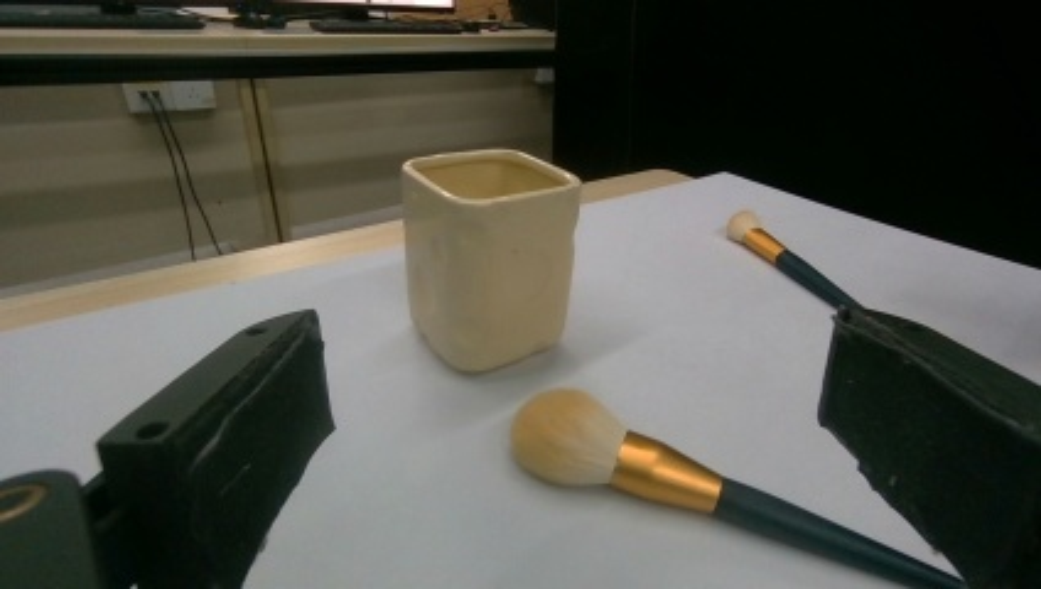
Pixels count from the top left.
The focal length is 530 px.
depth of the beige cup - 0.276 m
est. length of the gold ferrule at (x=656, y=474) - 0.045 m
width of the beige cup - 0.096 m
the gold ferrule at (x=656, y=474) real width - 0.022 m
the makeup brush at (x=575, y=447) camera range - 0.233 m
